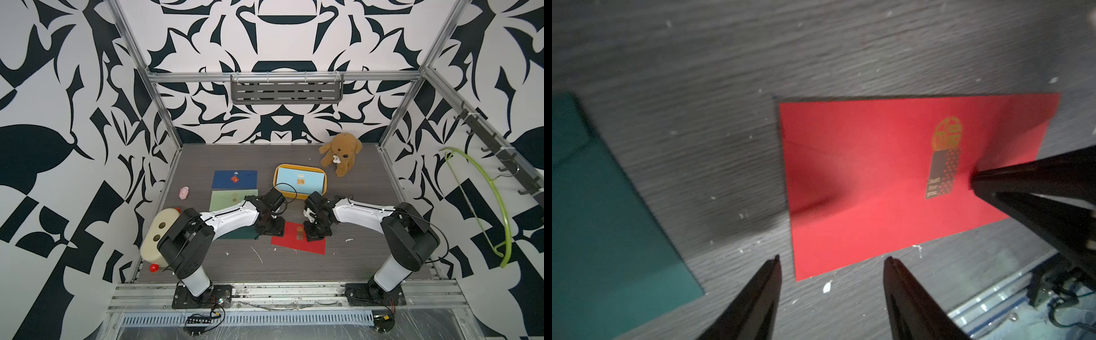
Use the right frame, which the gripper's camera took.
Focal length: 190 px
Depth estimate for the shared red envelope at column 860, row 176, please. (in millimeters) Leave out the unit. 120
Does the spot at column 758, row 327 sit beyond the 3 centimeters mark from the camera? Yes.
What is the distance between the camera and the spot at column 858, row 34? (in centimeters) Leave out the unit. 9.3
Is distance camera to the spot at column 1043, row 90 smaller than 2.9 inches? No.
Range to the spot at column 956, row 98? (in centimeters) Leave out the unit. 12.2
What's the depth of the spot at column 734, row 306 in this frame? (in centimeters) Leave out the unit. 6.4
